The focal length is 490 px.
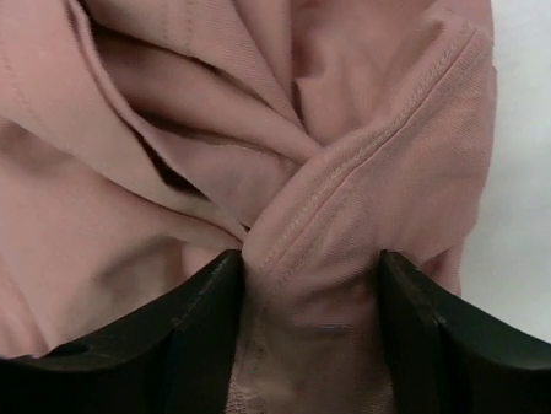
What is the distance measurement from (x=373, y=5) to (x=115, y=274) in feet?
0.437

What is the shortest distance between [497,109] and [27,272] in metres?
0.187

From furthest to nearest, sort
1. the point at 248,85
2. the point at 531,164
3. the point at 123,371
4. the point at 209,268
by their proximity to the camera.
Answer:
the point at 531,164 > the point at 248,85 > the point at 209,268 > the point at 123,371

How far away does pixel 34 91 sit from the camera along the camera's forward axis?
140 millimetres

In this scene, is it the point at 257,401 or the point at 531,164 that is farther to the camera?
the point at 531,164

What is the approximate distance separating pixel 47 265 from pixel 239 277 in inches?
2.67

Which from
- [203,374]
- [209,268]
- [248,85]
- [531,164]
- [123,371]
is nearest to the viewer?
[123,371]

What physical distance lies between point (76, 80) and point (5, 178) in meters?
0.048

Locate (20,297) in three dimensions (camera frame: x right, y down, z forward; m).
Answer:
(-0.099, 0.035, 0.194)

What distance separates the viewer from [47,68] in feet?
0.456

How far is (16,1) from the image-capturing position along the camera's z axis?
5.51 inches

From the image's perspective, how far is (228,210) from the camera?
0.501 ft

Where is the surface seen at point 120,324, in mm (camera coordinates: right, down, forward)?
(-29, 22, 92)

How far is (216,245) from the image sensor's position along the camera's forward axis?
0.546 ft

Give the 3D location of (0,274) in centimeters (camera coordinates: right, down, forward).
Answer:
(-10.7, 2.6, 19.6)

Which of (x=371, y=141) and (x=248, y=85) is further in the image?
(x=248, y=85)

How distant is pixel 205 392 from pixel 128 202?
0.078m

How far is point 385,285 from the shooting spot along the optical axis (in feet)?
0.431

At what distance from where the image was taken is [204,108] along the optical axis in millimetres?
157

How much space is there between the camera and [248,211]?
15.6 cm

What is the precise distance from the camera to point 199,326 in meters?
0.098

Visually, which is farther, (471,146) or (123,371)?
(471,146)

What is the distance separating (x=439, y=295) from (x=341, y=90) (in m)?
0.091
